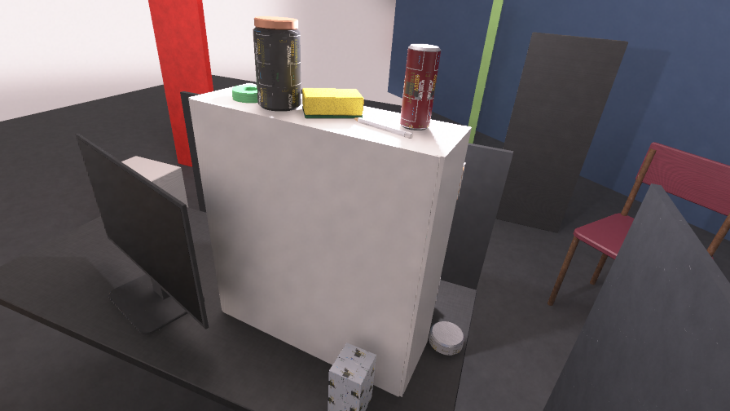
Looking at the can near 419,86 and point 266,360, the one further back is point 266,360.
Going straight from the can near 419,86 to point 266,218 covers 40.0 centimetres.
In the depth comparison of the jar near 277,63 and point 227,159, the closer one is the jar near 277,63.
